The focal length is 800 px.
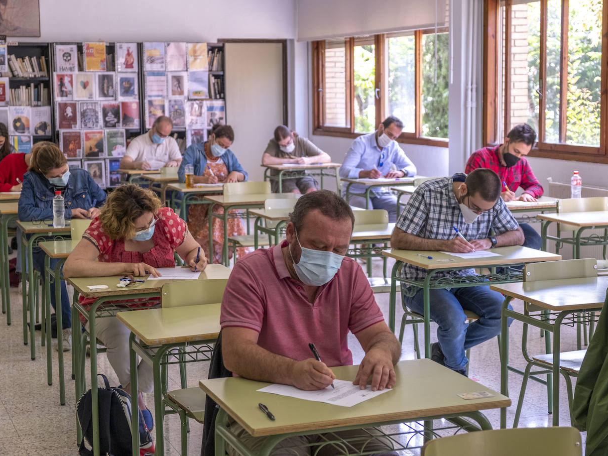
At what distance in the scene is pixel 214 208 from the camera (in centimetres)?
689

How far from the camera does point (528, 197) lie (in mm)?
5676

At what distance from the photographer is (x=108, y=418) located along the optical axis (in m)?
3.11

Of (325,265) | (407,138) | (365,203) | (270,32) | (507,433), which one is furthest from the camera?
(270,32)

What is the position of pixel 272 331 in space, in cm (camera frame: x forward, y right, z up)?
(222, -9, -29)

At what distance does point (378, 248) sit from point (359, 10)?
19.4ft

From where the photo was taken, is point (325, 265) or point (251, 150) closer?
point (325, 265)

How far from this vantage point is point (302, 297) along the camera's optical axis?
225cm

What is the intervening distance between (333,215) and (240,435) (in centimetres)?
64

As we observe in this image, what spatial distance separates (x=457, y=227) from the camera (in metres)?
4.07

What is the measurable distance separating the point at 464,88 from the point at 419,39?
1626mm

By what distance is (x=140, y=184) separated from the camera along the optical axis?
8.47 meters

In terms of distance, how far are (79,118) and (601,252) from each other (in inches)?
260

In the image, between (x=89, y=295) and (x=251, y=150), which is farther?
(x=251, y=150)

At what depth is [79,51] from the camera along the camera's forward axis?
10063 mm

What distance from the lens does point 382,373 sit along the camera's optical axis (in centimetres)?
200

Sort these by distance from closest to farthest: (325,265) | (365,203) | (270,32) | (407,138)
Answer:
(325,265), (365,203), (407,138), (270,32)

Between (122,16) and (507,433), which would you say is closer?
(507,433)

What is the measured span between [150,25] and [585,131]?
20.6 ft

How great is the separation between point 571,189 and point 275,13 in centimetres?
620

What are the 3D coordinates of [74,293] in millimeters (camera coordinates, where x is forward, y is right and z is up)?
(3417, -975, -281)

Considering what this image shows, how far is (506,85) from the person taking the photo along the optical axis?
7.58 m

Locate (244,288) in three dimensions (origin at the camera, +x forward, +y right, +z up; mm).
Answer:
(2204, -162, -167)
